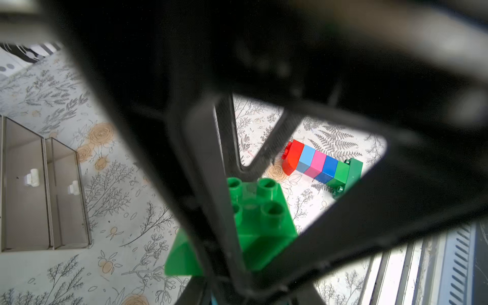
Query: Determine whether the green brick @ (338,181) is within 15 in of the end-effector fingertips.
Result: Yes.
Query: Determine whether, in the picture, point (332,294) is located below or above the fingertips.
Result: Below.
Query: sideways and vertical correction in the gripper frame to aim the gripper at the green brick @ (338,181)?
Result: Right 5.6 in, down 2.7 in.
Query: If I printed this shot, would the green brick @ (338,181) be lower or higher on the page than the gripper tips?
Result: Higher.
